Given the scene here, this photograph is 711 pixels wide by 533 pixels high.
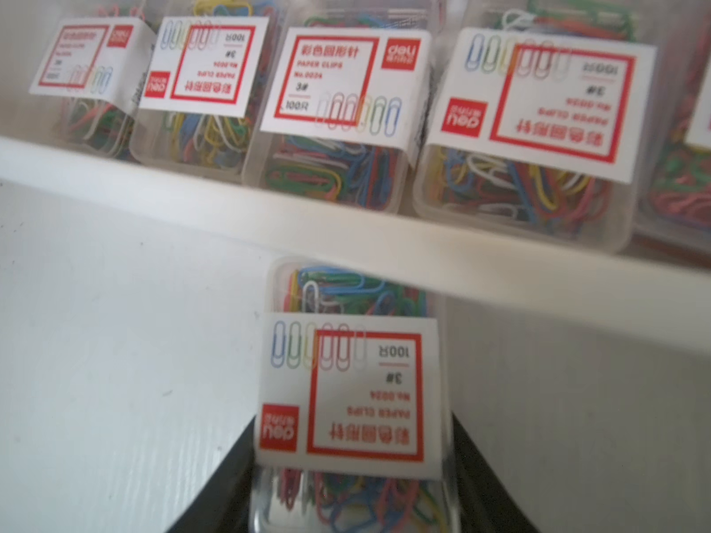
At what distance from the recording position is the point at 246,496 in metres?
0.073

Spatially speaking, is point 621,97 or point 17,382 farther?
point 17,382

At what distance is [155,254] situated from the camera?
12.8cm

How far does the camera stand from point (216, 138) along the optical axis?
3.92 inches

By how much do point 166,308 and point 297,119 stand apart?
0.297ft

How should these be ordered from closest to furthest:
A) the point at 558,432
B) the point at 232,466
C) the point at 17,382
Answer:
the point at 232,466 < the point at 558,432 < the point at 17,382

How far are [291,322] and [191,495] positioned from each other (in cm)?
8.5

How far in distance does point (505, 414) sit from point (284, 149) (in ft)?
0.342

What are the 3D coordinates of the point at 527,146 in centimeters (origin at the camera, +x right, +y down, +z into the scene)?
(4.2, -2.8, 7.4)

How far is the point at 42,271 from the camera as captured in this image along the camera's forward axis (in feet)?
0.460

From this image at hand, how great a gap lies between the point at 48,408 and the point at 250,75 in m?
0.154

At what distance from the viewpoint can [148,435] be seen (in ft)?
0.378

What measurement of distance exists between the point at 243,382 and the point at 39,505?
9.9cm

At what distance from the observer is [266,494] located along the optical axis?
0.231 feet

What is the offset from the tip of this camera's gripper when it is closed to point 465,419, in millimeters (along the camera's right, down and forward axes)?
(38, -3, 3)

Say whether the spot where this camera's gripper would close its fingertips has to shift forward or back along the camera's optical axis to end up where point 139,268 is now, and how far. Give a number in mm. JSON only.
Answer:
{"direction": "forward", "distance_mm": 32}

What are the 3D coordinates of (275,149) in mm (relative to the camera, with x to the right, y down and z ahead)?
(-25, -34, 92)

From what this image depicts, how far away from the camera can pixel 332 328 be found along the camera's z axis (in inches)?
3.02

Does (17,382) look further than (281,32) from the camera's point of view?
Yes

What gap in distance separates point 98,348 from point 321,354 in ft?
0.375

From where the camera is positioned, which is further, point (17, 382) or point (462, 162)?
point (17, 382)

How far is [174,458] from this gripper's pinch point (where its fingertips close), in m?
0.071

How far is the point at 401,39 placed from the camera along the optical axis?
0.294 ft

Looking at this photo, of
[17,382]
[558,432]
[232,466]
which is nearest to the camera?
[232,466]

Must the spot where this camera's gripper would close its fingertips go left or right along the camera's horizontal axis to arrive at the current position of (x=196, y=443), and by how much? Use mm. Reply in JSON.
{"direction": "left", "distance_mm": 58}

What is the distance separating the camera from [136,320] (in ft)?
0.409

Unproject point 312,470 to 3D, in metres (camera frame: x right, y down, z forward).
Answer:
(-0.010, 0.044, 0.070)
